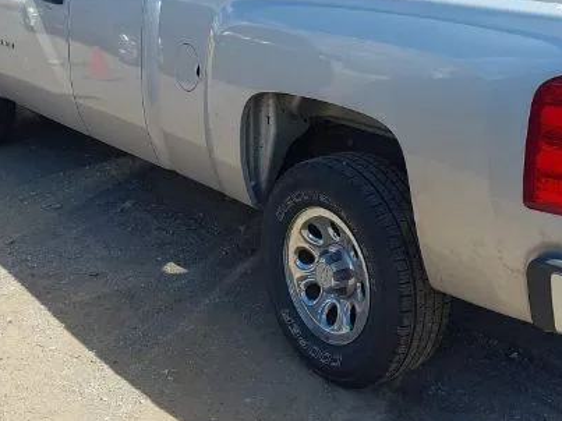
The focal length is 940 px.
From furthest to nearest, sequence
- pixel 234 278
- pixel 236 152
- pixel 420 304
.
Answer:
pixel 234 278 > pixel 236 152 > pixel 420 304

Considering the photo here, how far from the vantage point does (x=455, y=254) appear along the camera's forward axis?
9.58 ft

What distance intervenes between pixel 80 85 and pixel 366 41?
216 centimetres

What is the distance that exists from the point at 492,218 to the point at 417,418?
3.21ft

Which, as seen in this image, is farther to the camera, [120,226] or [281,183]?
[120,226]

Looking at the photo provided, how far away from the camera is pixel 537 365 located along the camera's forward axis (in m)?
3.69

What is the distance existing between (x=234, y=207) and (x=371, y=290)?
87.4 inches

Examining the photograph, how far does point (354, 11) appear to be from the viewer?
10.3ft

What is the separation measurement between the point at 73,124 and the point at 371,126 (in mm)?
2373

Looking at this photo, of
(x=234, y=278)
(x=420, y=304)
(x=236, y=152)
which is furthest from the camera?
(x=234, y=278)

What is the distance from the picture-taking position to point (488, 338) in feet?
12.9

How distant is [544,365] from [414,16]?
157 cm

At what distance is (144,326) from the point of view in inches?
161

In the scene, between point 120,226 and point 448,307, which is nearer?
point 448,307

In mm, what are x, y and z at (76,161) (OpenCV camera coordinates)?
(-1311, -327, 6240)

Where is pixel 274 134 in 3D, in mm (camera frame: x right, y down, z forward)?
(-27, -303, 3768)

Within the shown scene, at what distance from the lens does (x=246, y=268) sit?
4.60 m

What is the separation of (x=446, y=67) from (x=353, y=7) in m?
0.52

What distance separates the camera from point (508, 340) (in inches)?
153

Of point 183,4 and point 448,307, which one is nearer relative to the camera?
point 448,307

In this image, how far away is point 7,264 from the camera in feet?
15.5

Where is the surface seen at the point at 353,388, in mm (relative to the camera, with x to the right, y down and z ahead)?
(268, 645, 3502)

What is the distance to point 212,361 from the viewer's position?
3.81m
